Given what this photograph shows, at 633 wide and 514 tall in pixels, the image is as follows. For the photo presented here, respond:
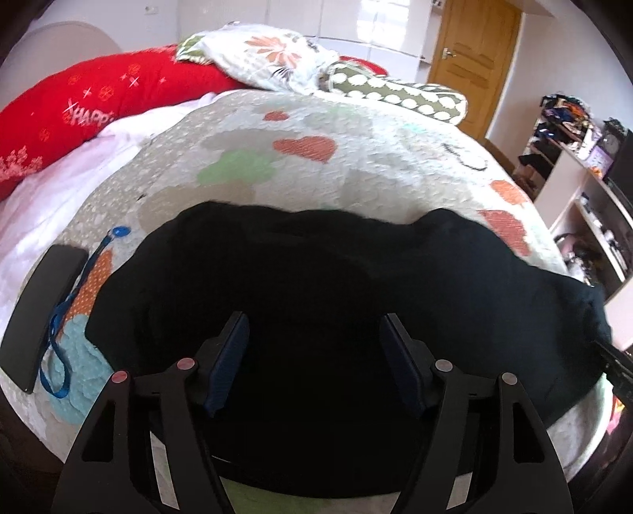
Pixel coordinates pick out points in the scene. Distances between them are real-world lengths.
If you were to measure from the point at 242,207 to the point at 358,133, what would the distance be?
29.1 centimetres

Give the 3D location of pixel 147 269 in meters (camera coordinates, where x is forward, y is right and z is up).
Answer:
(0.129, -0.105, -0.007)

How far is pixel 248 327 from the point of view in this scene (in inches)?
4.55

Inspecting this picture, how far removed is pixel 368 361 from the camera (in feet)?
0.376

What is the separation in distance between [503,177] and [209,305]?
0.521 metres

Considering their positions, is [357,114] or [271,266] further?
[357,114]

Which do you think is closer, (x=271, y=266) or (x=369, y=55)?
(x=271, y=266)

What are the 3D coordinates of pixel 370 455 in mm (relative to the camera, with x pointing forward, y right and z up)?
(88, 28, -97)

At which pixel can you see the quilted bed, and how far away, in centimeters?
[300, 182], 25.6 centimeters

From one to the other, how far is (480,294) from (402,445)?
0.385 ft

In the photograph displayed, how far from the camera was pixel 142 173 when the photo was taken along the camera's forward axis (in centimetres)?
25.5

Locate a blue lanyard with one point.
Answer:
(56, 319)

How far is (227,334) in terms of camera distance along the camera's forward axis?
0.308 feet

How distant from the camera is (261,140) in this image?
0.321 m

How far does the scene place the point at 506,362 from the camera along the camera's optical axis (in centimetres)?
11.7

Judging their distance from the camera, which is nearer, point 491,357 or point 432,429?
point 432,429

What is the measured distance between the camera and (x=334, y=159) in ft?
0.986

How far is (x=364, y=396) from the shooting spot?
10.5 centimetres

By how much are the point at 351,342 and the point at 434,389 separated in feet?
0.194
